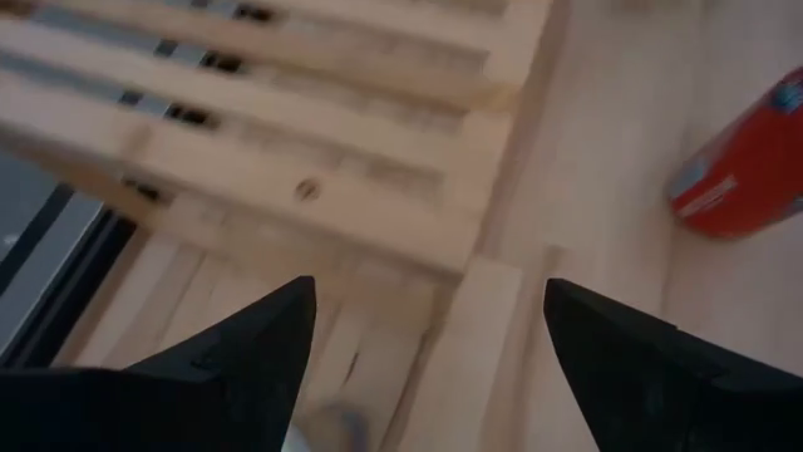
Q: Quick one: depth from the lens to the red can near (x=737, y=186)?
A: 24.1 cm
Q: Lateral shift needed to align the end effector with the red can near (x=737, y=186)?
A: 18.9 cm to the right
